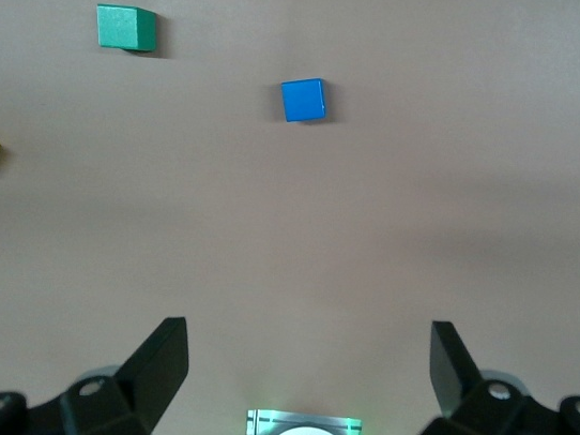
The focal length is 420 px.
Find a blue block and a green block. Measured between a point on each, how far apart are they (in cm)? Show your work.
Blue block: at (304, 100), depth ≈ 52.1 cm
Green block: at (126, 28), depth ≈ 49.7 cm
Gap in the image plane ≈ 22.9 cm
Depth gap = 52.1 - 49.7 = 2.4 cm
Distance = sqrt(gap in the image plane^2 + depth gap^2) = sqrt(22.9^2 + 2.4^2) = 23.0 cm
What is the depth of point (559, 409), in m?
0.100
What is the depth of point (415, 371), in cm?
67.6
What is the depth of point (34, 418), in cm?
10.1
